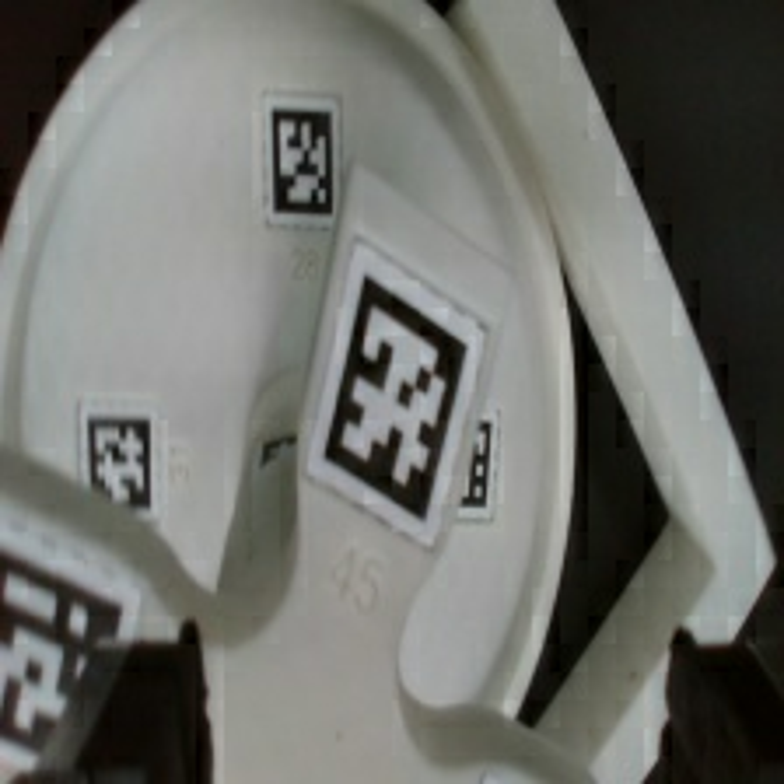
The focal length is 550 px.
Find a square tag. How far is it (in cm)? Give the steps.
Pixel: (299, 131)
Edge pixels: (267, 161), (337, 161)
Apparent span = 337 - 267 = 70 px
Physical span: about 2.4 cm
Distance from the camera = focal length * physical span / apparent span = 550 * 2.4 / 70 = 18.9 cm
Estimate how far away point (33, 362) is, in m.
0.186
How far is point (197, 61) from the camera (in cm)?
18.1
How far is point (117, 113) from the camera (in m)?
0.178
